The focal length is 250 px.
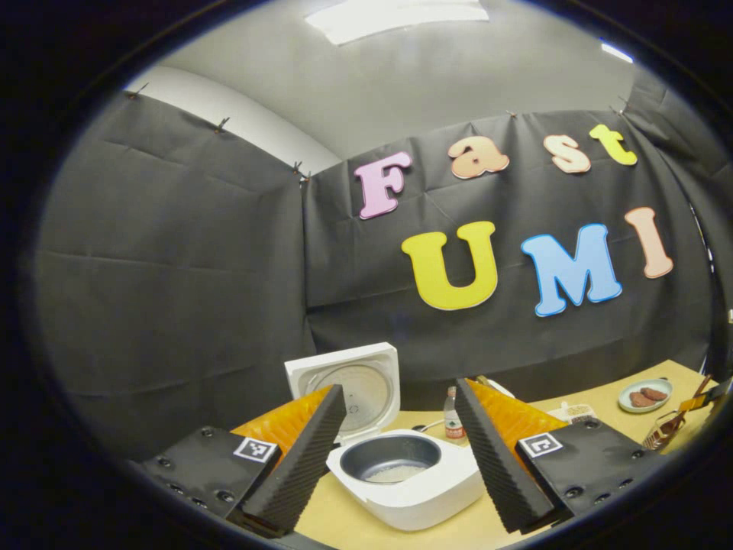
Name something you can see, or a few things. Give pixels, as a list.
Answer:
- white rice cooker (408, 493)

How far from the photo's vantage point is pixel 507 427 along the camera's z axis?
0.074 metres

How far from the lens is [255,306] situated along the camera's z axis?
0.892 metres

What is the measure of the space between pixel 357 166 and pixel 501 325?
111.0 centimetres

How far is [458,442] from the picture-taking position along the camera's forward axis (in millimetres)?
525

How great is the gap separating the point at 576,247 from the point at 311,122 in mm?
2925

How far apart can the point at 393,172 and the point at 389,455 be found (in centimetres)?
123.6

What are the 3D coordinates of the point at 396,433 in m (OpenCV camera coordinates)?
(0.061, 0.462, 0.499)

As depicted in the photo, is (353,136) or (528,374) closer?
(528,374)

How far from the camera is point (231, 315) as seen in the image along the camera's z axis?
777 millimetres

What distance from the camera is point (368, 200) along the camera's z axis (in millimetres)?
1107

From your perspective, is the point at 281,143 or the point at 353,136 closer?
the point at 281,143

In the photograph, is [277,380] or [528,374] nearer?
[528,374]

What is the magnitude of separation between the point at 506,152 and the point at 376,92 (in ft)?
6.170

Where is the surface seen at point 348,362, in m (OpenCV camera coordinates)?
(-0.041, 0.204, 0.474)

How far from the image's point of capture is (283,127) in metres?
2.120

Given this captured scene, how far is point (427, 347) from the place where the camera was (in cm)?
84.4

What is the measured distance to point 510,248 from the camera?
741 millimetres
